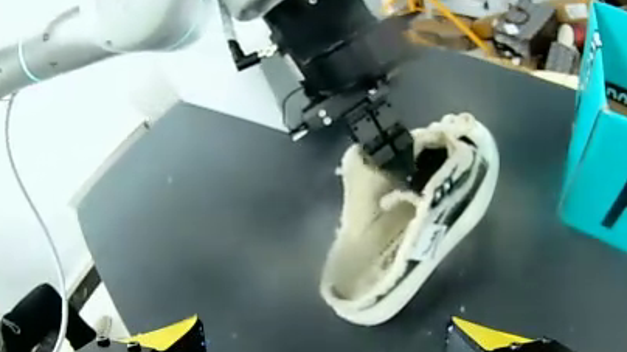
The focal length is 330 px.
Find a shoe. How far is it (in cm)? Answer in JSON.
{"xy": [412, 231], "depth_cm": 26.2}
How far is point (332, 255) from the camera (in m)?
0.295
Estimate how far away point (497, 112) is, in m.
0.404
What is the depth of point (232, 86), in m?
0.488
